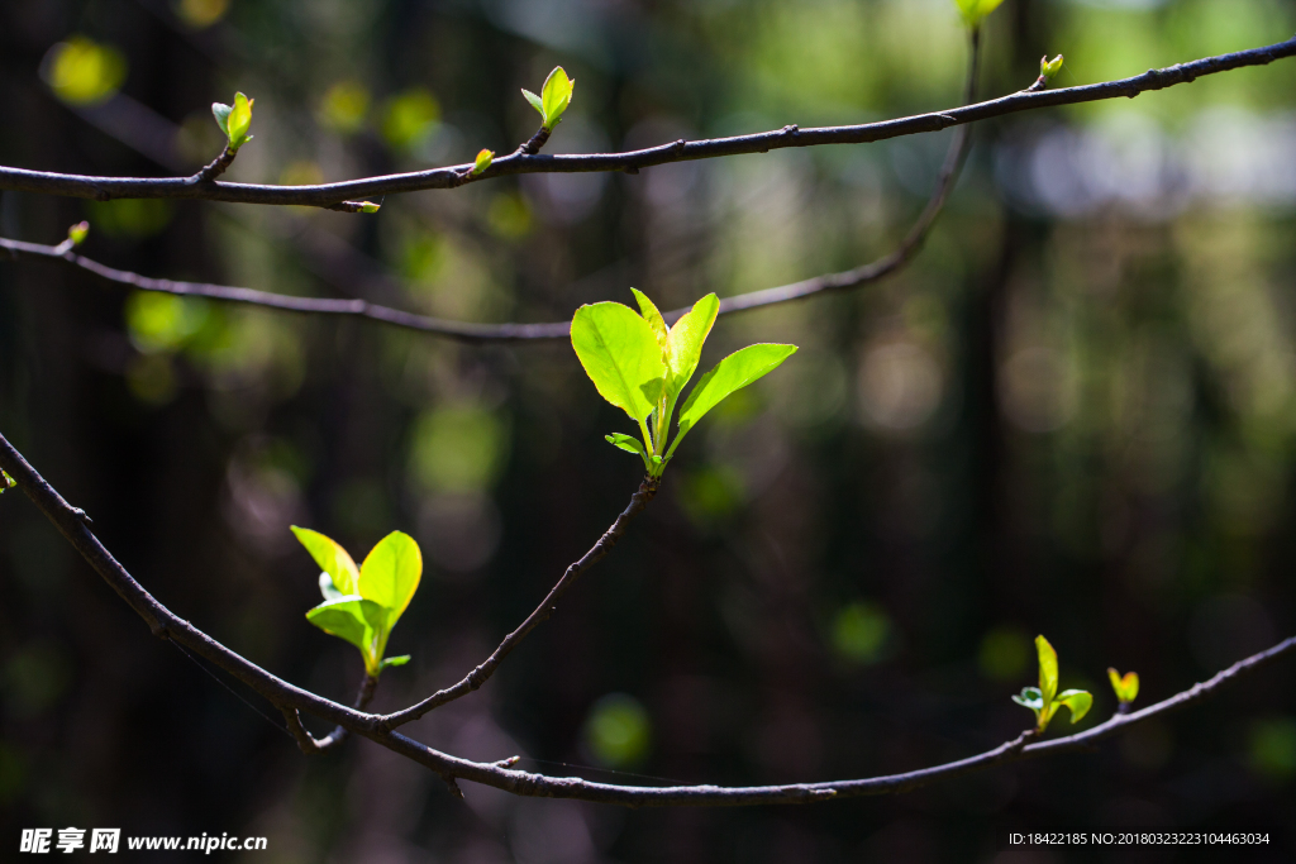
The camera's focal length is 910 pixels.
the dark brown branch @ (533, 616) distance to camera:
15.7 cm
lens-to-sunlit leaf @ (729, 381) distance:
15.8 cm
measured depth of the bright green leaf @ (619, 357):
15.6 cm
range to pixel (656, 402):
15.9 cm
line length the sunlit leaf @ (729, 381) to the dark brown branch @ (533, 616):
5.3 cm
